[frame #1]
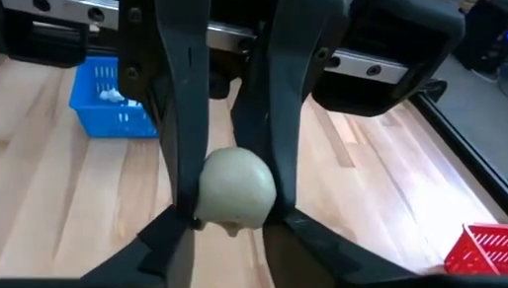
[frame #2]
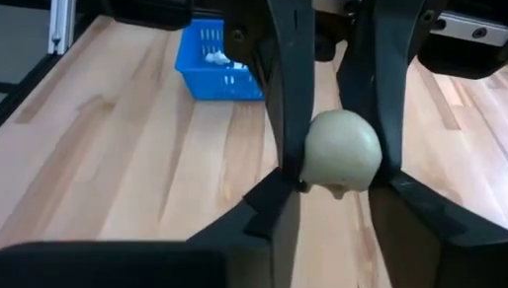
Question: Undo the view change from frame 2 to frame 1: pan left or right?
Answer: left

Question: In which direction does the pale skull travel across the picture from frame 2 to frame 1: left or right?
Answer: left

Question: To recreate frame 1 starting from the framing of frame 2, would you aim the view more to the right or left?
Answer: right

